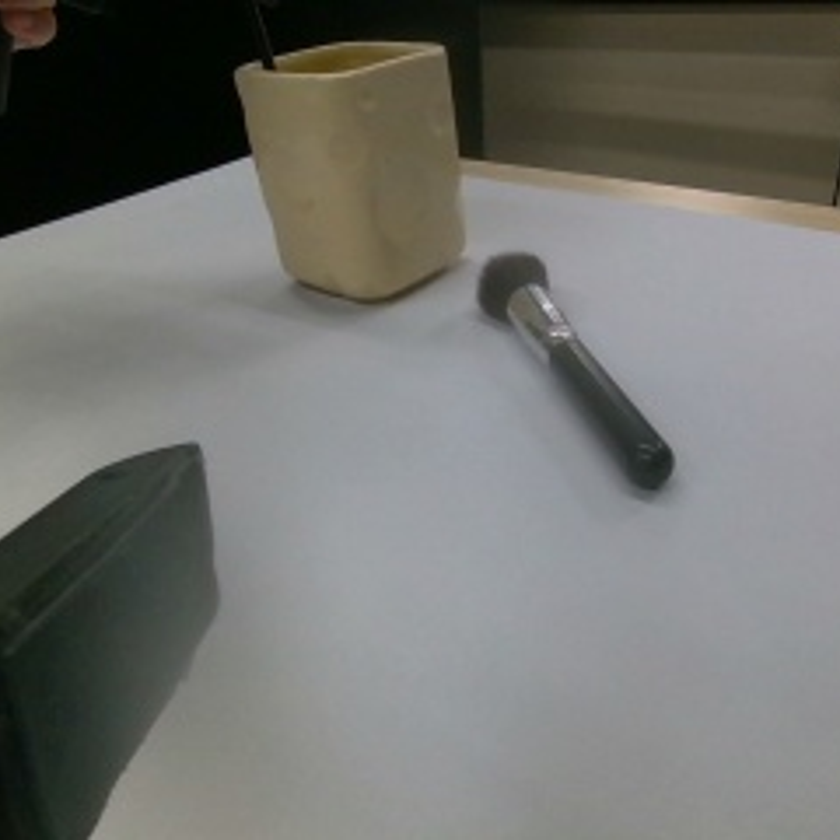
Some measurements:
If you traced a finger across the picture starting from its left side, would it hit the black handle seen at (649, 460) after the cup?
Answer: Yes.
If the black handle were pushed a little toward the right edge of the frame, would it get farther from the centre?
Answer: Yes.
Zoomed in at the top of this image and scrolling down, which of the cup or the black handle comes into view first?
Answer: The cup.
